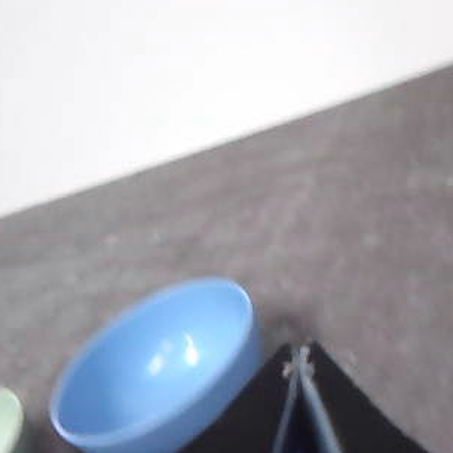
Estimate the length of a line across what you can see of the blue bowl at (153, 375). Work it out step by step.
Physical span ~ 12.6 cm
Edge pixels: (75, 445), (249, 297)
Apparent span = sqrt((249 - 75)**2 + (445 - 297)**2) = 228 px
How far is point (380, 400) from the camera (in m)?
0.370
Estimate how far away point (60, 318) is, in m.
0.640
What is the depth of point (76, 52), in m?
0.827
